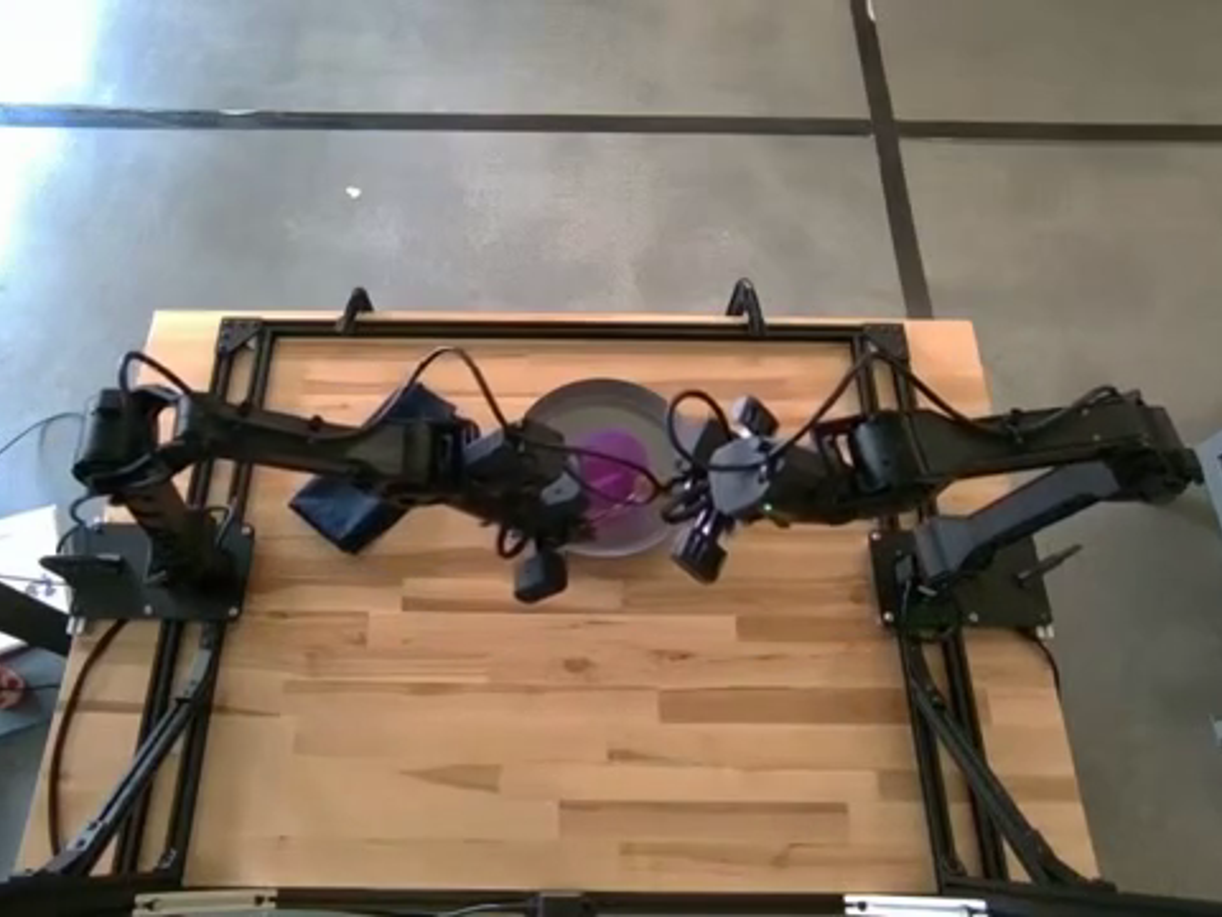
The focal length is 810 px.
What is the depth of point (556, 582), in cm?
80.8
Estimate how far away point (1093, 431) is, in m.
0.631
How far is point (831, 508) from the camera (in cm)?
66.3
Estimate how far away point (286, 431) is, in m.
0.703
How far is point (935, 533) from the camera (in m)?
0.898
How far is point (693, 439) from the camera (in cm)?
71.6
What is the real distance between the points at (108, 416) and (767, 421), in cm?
59.3
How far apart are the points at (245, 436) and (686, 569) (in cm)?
40.1
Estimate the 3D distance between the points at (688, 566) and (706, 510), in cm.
5.8
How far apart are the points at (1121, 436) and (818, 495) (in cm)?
23.7
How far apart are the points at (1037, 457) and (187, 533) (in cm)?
81.9
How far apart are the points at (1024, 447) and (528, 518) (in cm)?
44.6
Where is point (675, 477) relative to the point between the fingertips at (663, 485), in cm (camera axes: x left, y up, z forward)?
-1.0, 0.8, -2.0
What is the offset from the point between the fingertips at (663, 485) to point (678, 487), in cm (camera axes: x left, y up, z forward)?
-1.0, -0.1, -3.4
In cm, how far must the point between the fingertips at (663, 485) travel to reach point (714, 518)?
9.4
